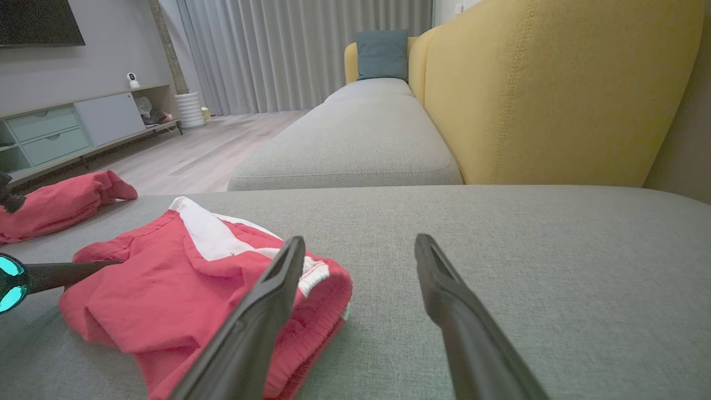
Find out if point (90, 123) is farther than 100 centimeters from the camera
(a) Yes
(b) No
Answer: a
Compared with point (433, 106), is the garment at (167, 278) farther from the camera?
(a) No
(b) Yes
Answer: a
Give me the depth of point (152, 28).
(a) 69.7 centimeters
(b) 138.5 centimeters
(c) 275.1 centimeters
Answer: c
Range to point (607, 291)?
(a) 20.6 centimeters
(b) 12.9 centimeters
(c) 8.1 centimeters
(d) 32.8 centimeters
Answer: a
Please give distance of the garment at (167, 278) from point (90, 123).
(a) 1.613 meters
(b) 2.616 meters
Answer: b
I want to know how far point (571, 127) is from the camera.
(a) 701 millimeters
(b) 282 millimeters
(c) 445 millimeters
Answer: c
